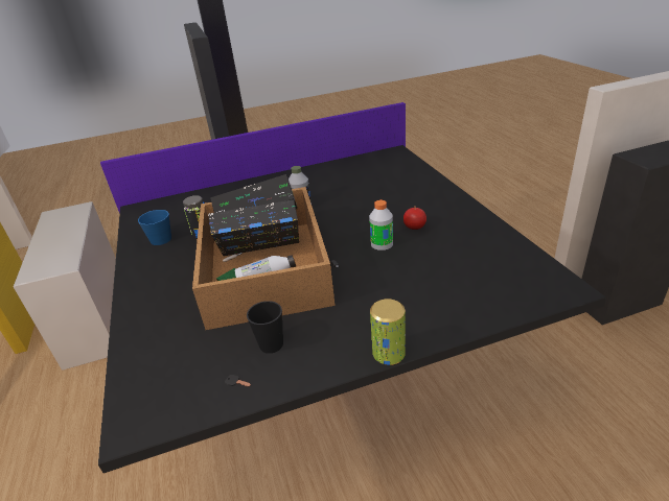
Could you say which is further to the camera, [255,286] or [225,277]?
[225,277]

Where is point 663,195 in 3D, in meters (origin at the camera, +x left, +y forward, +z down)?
(-1.262, 1.840, -0.211)

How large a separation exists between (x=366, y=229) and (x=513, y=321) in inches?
20.28

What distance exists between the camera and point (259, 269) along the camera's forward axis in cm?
109.9

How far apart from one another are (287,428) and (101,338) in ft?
3.272

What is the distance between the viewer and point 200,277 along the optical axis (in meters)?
1.073

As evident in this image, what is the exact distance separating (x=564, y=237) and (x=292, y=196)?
58.52 inches

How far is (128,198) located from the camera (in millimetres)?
1652

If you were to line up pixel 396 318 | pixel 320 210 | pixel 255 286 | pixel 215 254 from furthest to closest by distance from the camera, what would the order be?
pixel 320 210
pixel 215 254
pixel 255 286
pixel 396 318

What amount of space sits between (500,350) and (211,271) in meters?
1.398

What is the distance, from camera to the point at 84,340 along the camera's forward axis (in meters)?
2.182

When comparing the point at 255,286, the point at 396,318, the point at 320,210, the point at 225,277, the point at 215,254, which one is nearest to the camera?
the point at 396,318

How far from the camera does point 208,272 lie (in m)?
1.199

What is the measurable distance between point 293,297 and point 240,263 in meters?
0.272

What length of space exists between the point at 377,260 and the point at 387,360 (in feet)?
1.203

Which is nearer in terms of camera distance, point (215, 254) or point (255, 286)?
point (255, 286)

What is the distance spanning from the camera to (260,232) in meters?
1.213

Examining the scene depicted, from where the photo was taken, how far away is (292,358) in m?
0.992

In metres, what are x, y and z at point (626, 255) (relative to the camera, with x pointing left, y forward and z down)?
(-1.193, 1.957, 0.019)

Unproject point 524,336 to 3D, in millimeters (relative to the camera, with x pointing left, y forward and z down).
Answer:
(-852, 2152, 387)

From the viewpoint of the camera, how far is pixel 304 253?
130.9 cm

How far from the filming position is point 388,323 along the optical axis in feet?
2.911

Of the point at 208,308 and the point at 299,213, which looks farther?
the point at 299,213
